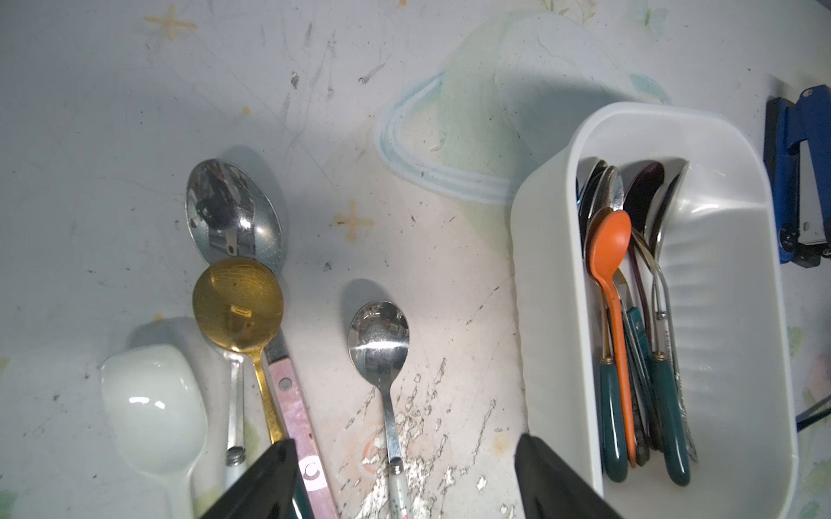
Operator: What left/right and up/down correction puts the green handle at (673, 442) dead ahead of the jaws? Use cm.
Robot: I'd say 19.0 centimetres to the right and 10.5 centimetres down.
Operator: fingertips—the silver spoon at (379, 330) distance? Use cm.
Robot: It's 6.9 centimetres.
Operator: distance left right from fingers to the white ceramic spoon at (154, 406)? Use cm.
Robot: That's 11.9 centimetres to the left.
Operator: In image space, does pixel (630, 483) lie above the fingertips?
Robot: No.
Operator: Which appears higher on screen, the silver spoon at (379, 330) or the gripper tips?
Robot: In the image, the silver spoon at (379, 330) appears higher than the gripper tips.
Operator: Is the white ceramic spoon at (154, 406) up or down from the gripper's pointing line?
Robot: In the tool frame, pointing straight at the white ceramic spoon at (154, 406) requires the gripper to move down.
